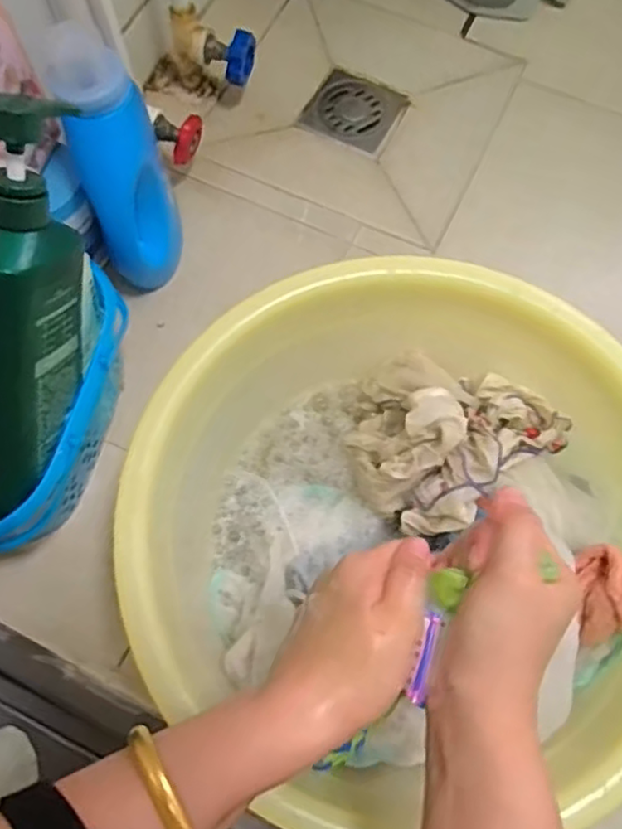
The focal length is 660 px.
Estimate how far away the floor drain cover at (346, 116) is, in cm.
77.8
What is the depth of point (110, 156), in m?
0.55
